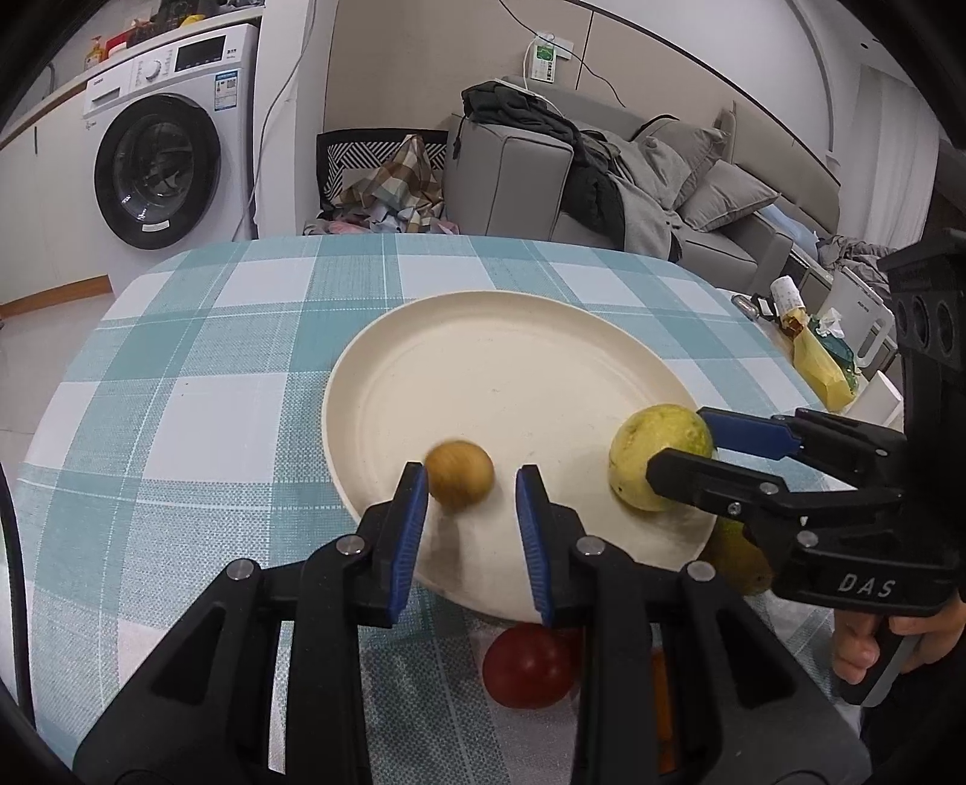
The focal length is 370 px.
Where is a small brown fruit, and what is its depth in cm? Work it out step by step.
Pixel: (460, 477)
Edge pixels: (443, 440), (474, 505)
Span in pixels = √((474 - 443)² + (505 - 440)²) = 72 px
Real span ≈ 2.9 cm
Distance = focal length · real span / span in pixels = 370 · 2.9 / 72 = 14.9 cm
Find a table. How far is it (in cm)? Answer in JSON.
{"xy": [182, 393], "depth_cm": 16.6}
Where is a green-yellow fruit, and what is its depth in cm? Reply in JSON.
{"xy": [638, 449], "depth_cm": 14.2}
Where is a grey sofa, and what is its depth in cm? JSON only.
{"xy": [509, 179], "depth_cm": 77.7}
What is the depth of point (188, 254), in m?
0.281
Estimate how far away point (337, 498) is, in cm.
14.6
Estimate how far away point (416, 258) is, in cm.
31.8
